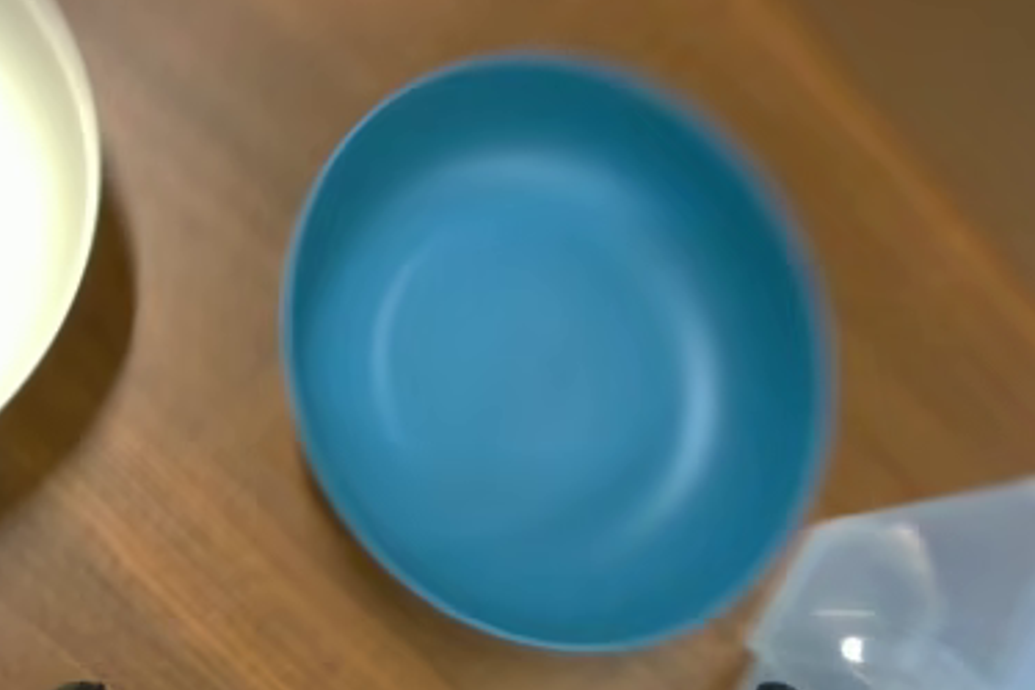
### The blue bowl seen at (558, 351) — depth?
Somewhere near 35 centimetres.

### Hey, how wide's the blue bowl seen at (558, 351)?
About 20 centimetres, judging by the image.

